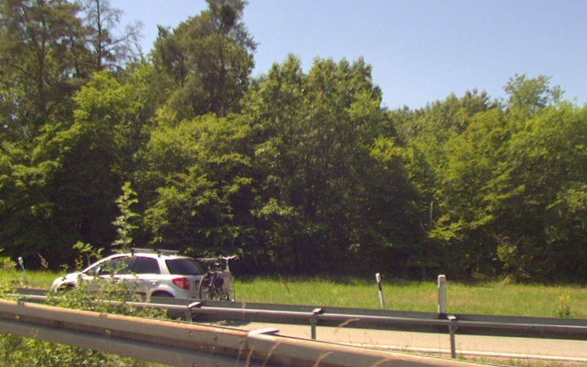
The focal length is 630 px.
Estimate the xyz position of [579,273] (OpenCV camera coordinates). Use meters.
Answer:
(16.02, 4.99, 36.66)

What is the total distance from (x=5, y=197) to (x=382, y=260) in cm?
2060

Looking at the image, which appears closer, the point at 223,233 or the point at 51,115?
the point at 223,233

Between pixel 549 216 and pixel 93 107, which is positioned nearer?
pixel 93 107

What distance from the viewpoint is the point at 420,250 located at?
34700 millimetres

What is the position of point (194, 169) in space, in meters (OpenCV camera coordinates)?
(-5.25, -0.72, 33.23)

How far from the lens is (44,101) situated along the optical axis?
120 feet

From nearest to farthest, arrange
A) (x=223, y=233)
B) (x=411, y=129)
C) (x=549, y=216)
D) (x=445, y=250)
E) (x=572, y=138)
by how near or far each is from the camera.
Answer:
(x=223, y=233), (x=445, y=250), (x=572, y=138), (x=549, y=216), (x=411, y=129)

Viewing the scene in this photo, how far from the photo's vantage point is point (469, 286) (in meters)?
32.9

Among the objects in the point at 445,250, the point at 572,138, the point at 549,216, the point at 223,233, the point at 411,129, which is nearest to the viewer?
the point at 223,233

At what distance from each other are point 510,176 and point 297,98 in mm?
12730

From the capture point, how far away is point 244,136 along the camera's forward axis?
35.2 m

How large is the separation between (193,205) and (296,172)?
7702mm

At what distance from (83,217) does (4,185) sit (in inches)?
184

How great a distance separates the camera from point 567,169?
36.1 metres

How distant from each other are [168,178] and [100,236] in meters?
6.79

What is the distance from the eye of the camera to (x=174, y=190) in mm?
31774

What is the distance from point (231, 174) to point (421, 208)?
1094 cm

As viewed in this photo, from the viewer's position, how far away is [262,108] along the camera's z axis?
34.0 meters

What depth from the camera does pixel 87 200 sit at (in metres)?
39.7

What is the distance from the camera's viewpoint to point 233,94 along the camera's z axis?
4590 centimetres

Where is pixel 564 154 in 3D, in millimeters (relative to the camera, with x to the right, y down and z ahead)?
(14295, -1452, 34794)

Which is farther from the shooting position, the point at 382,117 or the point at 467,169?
the point at 382,117
